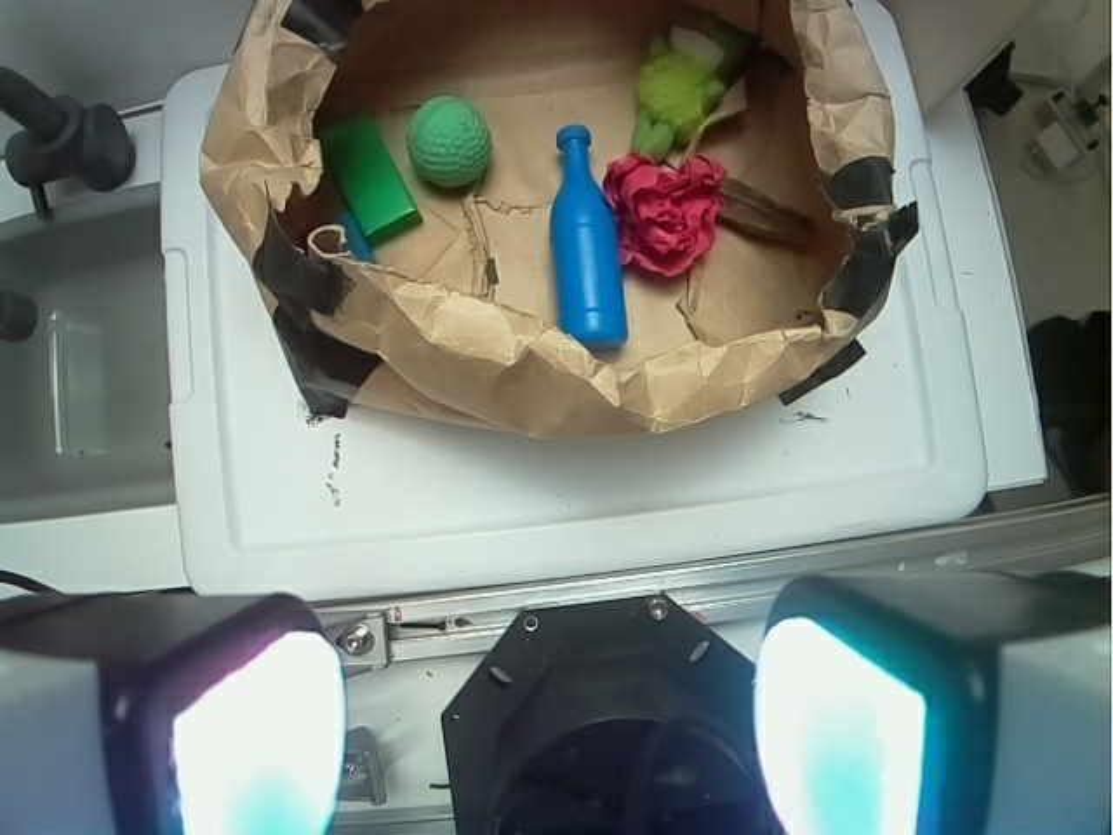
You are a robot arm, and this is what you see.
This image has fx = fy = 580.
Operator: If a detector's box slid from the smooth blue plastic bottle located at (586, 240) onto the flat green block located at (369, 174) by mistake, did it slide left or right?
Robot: left
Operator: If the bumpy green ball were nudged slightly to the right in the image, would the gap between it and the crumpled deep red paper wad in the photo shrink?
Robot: yes
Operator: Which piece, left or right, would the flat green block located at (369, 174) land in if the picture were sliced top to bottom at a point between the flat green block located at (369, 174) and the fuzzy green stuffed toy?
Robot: left
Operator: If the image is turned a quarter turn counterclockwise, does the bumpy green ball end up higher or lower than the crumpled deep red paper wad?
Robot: lower
